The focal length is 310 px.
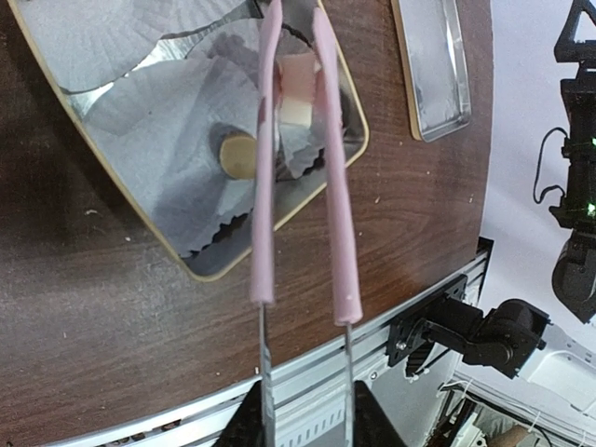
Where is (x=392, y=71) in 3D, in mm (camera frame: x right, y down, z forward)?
(73, -136, 235)

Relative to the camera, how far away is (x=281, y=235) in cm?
20.2

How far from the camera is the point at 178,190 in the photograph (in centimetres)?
14.5

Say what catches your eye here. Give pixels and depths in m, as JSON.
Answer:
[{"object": "gold-rimmed box", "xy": [179, 205], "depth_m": 0.147}, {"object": "tan round chocolate", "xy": [238, 156], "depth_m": 0.150}]

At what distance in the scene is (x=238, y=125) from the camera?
0.498 ft

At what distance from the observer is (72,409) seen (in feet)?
0.420

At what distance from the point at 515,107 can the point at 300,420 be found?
1.834 ft

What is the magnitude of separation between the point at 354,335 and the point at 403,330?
0.078m

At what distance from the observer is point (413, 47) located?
24.5cm

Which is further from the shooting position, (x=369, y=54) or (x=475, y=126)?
(x=475, y=126)

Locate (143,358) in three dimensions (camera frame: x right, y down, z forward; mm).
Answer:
(-94, 73, 156)

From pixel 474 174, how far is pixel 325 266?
296mm

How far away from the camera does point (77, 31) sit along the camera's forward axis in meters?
0.092

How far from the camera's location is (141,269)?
0.146 metres

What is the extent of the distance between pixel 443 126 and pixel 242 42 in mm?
242

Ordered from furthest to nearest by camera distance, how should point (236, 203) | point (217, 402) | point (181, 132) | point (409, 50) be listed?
point (409, 50), point (217, 402), point (236, 203), point (181, 132)

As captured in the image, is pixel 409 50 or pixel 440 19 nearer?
pixel 409 50

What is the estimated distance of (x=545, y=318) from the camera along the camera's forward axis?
280mm
